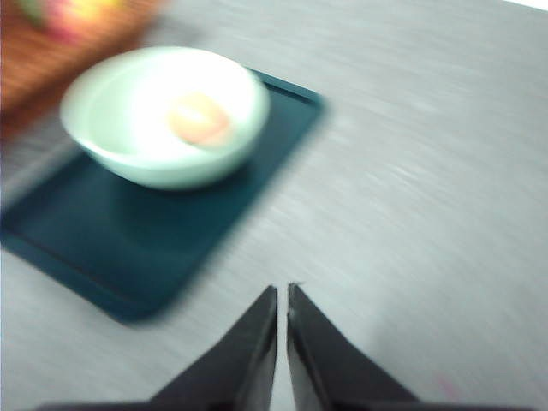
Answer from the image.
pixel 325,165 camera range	33.5 cm
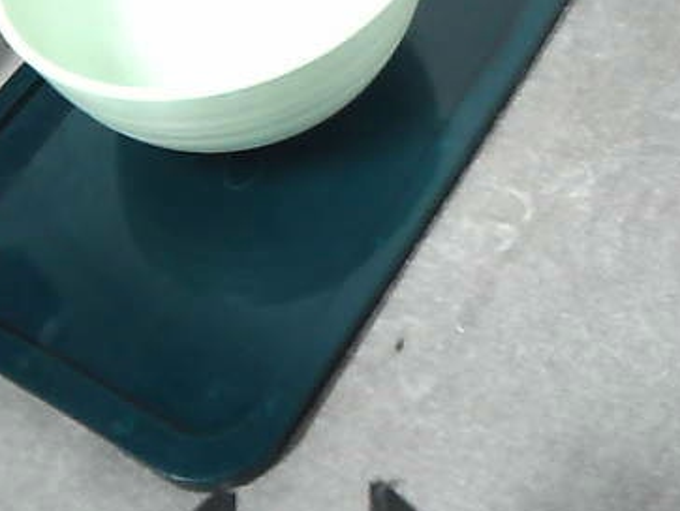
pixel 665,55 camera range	28.3 cm
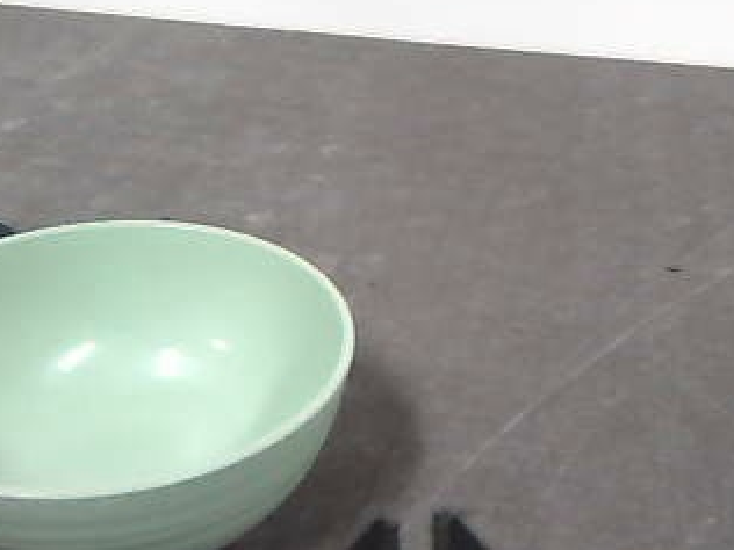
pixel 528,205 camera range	50.3 cm
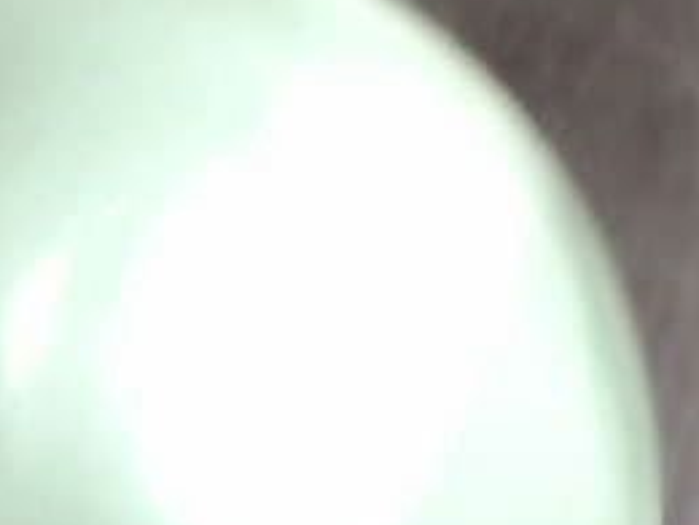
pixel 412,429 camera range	19.5 cm
